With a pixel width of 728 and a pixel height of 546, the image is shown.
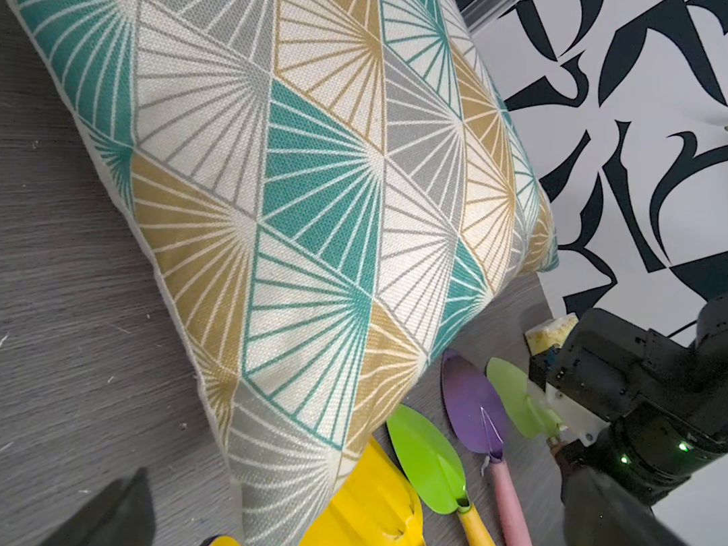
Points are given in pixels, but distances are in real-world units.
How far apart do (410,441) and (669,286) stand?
55.1 centimetres

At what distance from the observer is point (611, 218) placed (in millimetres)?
771

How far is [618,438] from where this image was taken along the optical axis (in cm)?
36.9

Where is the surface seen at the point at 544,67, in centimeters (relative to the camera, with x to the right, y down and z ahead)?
(31.6, -33.9, 79.2)

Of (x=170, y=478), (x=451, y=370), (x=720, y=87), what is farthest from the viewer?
(x=720, y=87)

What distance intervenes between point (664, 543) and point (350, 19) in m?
0.281

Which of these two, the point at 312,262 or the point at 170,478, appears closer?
the point at 312,262

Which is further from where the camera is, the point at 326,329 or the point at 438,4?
the point at 438,4

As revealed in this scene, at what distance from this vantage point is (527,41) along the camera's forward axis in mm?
800

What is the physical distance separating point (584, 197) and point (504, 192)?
20.62 inches

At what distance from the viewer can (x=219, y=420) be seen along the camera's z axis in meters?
0.236

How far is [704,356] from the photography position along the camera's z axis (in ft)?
0.965

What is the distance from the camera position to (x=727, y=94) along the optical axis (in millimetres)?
637

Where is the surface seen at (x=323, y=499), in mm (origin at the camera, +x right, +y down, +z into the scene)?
(-21, 111, 243)

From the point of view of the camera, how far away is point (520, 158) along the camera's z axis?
1.297 feet

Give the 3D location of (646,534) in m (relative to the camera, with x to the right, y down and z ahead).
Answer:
(0.046, 0.040, 0.078)

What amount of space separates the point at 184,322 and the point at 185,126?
0.096 m

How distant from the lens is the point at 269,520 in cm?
22.9

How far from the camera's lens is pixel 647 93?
2.295ft

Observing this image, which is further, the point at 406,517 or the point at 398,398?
the point at 406,517

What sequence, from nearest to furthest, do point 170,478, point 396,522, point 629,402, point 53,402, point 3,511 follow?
point 3,511
point 53,402
point 170,478
point 629,402
point 396,522

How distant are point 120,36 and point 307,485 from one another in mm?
232

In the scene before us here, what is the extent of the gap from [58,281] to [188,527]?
163mm
